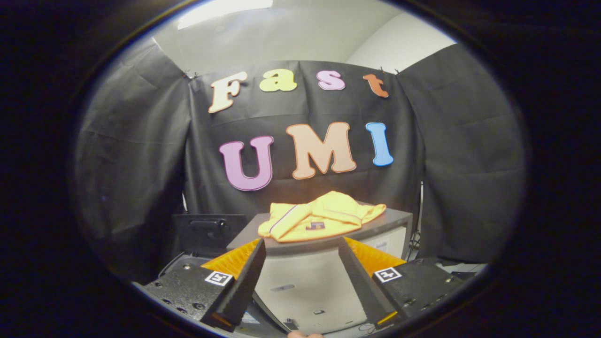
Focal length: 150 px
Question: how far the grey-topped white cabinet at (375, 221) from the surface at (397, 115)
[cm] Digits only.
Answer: 94

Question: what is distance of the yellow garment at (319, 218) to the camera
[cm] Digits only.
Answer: 32

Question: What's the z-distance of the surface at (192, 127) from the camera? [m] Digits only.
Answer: 0.71

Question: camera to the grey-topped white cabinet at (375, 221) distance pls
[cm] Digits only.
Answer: 29

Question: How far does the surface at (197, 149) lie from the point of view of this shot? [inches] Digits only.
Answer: 29

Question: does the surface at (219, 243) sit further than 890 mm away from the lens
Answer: nope

